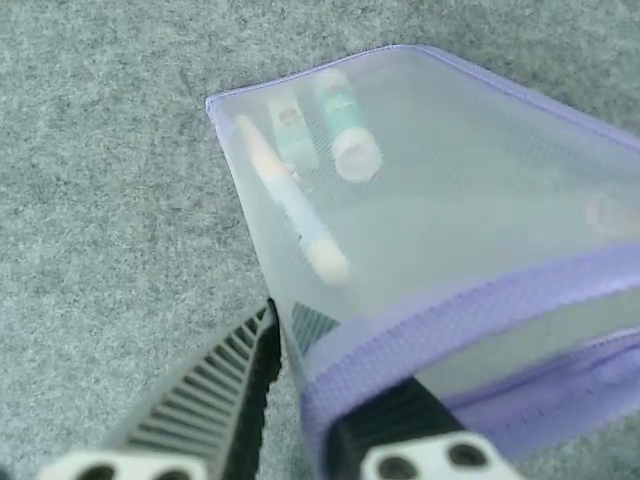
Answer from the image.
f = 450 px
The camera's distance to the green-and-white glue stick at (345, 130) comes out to 20.6 centimeters.
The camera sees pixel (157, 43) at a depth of 25.6 centimeters.
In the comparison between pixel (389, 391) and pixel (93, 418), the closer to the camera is pixel (389, 391).
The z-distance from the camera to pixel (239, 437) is 8.4 centimeters.
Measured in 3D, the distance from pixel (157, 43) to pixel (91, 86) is 4.4 centimeters.
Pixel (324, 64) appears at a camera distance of 25.8 centimeters.
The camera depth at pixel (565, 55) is 26.3 centimeters.
